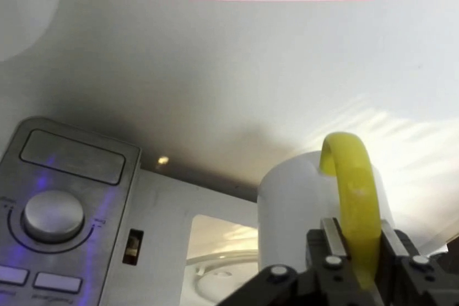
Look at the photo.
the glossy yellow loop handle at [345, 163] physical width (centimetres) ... 1.6
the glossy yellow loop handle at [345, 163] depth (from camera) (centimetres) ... 17.1
